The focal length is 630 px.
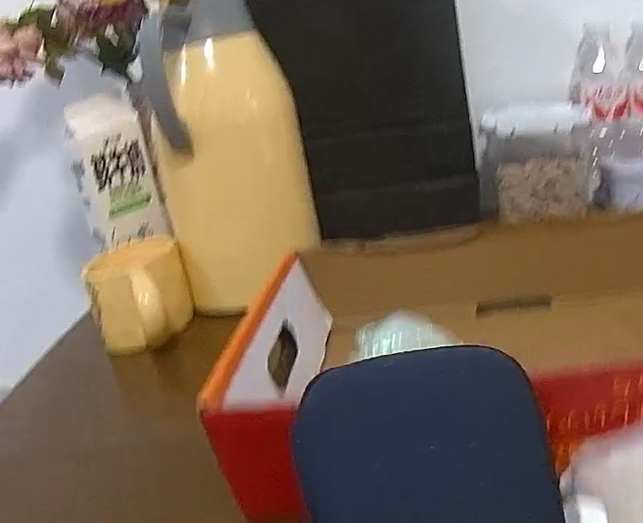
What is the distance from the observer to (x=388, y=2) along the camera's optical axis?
0.607 metres

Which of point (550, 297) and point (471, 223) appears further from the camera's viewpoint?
point (471, 223)

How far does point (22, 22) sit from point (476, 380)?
26.84 inches

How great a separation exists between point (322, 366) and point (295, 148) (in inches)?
9.17

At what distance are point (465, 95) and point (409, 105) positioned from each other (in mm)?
58

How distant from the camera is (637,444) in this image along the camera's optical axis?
21.5 cm

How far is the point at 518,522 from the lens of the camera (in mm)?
119

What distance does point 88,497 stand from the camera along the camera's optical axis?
347mm

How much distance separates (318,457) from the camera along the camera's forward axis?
5.53 inches

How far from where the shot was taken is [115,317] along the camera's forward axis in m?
0.541

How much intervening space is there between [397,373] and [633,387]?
5.41 inches

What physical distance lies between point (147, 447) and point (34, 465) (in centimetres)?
9.7

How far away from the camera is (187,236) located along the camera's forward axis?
572 mm

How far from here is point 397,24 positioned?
2.011 feet

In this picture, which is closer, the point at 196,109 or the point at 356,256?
the point at 356,256

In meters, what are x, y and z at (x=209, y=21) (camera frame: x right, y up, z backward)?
(-0.106, 0.216, -0.529)

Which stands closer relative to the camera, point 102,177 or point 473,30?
point 102,177

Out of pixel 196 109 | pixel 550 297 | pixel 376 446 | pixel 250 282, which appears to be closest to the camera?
pixel 376 446

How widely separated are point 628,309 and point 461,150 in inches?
10.85

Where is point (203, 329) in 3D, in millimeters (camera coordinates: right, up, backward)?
(-107, -58, -559)

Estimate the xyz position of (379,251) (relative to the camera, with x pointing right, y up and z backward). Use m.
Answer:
(0.042, 0.007, -0.464)

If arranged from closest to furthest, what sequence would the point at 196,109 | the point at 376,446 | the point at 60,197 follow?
1. the point at 376,446
2. the point at 196,109
3. the point at 60,197

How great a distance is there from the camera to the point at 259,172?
55.3 cm
